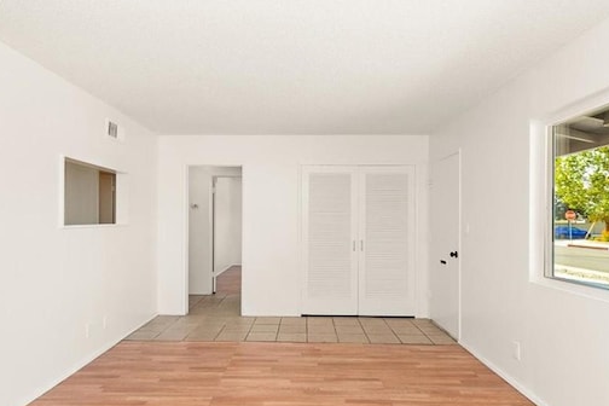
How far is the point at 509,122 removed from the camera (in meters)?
3.68

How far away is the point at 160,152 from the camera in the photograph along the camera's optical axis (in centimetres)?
604

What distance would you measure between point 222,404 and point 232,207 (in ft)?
31.4

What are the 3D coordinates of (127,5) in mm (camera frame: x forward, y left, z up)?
(2330, 911, 1016)

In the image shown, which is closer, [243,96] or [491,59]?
[491,59]

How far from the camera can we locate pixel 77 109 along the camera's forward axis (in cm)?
385

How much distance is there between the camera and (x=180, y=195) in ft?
19.7

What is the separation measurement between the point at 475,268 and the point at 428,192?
1.80 m

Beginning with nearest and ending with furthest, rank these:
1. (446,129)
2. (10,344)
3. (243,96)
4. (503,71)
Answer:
(10,344) → (503,71) → (243,96) → (446,129)

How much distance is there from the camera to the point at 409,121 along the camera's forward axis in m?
5.16

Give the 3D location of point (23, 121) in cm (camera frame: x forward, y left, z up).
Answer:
(309, 194, 56)

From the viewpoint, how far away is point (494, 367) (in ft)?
12.6

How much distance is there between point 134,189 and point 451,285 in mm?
3723

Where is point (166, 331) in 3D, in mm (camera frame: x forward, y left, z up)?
(5056, 1559, -1450)

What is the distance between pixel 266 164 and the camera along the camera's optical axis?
19.7 feet

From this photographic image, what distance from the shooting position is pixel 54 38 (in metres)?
2.77

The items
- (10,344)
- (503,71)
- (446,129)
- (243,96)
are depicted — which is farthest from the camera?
(446,129)

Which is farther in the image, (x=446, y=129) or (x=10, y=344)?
(x=446, y=129)

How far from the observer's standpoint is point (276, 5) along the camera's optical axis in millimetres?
2331

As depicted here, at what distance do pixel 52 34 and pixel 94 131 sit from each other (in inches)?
60.8

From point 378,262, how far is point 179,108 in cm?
319

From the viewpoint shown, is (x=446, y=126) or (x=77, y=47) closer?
(x=77, y=47)

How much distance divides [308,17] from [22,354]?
9.44 ft
